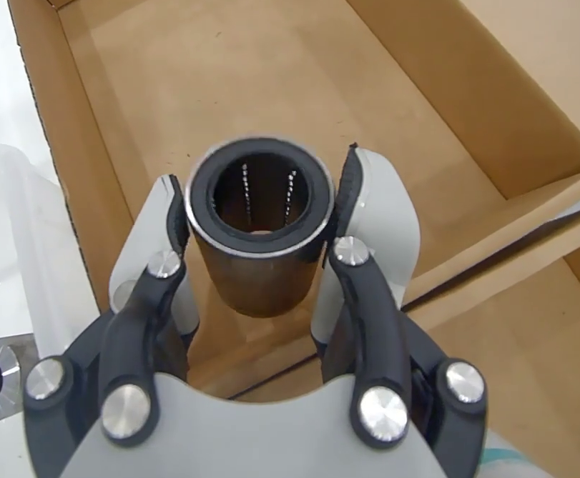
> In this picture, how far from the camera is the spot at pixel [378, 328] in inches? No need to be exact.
About 3 inches.
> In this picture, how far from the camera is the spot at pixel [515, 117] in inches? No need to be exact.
About 6 inches.
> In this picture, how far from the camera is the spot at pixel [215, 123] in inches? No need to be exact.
About 8 inches.
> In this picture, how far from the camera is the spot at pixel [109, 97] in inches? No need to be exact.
About 9 inches.
